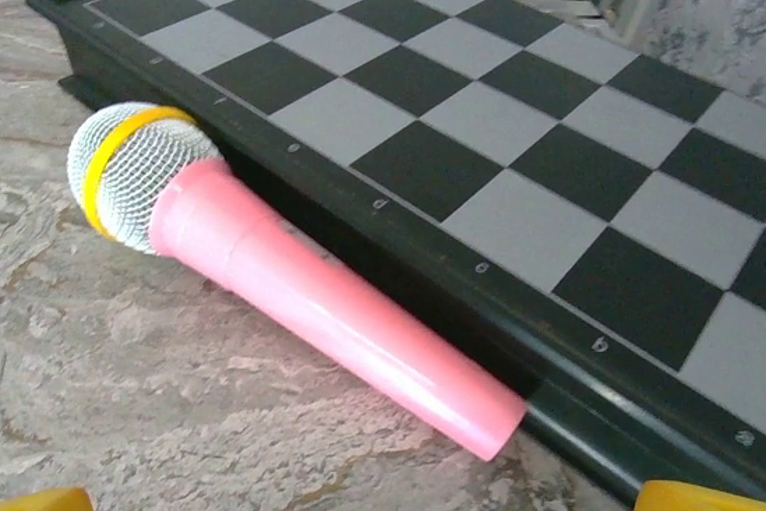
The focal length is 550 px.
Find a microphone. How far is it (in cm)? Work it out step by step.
Position in the image: (304, 285)
Endpoints: (76, 134), (511, 391)
Size in the image = √((511 - 76)² + (391 - 134)²) = 505 px
Physical size ≈ 16.7 cm
Depth = focal length × physical size / size in the image = 550 × 16.7 / 505 = 18.2 cm
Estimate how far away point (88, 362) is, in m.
0.181
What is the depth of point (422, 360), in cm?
16.2
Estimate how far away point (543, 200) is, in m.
0.183
